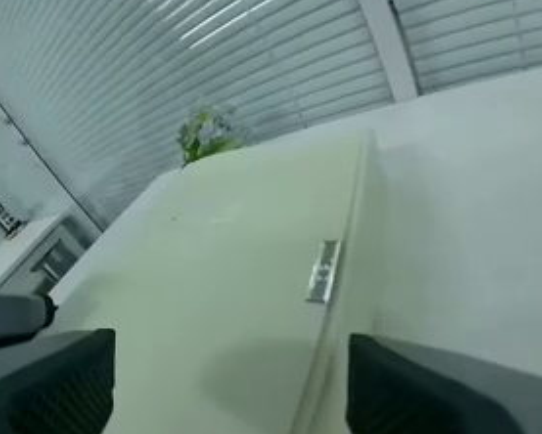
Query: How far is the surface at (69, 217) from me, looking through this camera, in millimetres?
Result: That's 1047 mm.
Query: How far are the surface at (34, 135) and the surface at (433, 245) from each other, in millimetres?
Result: The distance is about 1092 mm.
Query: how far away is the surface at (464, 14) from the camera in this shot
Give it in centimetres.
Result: 29.1 cm.
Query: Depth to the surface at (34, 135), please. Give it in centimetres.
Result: Roughly 76.3 cm from the viewpoint.
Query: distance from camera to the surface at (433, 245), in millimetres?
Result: Maybe 214 mm.
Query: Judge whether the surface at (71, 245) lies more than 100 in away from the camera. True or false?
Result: false
